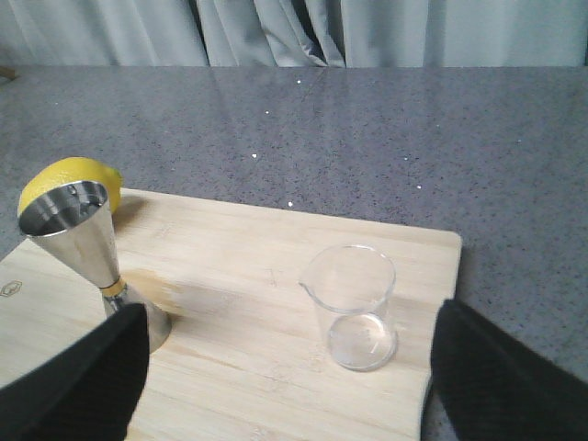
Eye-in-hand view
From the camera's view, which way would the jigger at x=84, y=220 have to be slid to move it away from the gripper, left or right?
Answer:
left
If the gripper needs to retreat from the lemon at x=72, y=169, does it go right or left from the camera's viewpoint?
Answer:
right
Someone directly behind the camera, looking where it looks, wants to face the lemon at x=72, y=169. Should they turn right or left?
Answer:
left
